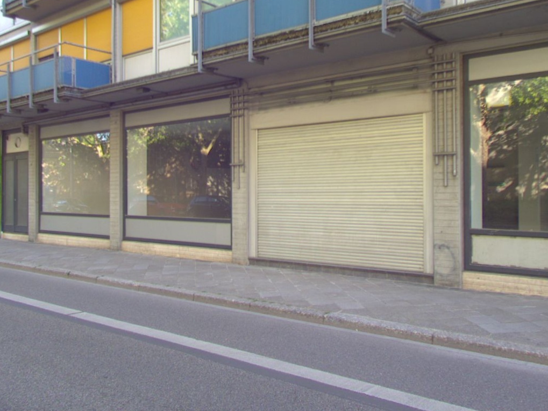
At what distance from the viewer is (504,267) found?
7896 mm

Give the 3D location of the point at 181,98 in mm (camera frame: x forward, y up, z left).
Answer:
(11451, 2256, 2013)

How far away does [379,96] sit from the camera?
8.85m

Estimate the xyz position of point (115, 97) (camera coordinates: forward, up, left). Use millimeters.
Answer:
(11954, 2419, 3647)

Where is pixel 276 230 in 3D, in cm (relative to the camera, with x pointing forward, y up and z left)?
(1016, -46, -3)

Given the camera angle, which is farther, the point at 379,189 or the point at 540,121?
the point at 540,121

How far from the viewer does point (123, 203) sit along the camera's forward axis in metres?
12.9

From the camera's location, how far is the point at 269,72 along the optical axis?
995 cm

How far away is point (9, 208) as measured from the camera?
1622 centimetres

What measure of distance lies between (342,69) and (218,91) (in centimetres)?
283

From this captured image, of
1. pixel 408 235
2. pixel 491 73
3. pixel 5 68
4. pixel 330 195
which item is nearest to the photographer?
pixel 491 73

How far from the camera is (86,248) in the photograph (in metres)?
13.7

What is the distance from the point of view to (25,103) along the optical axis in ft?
41.4

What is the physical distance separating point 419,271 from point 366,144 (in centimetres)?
213

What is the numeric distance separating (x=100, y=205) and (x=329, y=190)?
9991mm

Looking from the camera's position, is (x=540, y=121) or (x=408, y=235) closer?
(x=408, y=235)

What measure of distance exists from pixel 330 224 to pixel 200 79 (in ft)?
12.2

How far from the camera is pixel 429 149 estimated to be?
8.42 metres

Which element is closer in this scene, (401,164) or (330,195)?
(401,164)

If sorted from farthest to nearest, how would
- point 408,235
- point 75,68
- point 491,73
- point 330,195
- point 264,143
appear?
point 75,68 > point 264,143 > point 330,195 > point 408,235 > point 491,73

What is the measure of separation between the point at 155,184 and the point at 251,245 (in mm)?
9326

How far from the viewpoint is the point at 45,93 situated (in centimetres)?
1232

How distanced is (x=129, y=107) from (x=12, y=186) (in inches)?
243
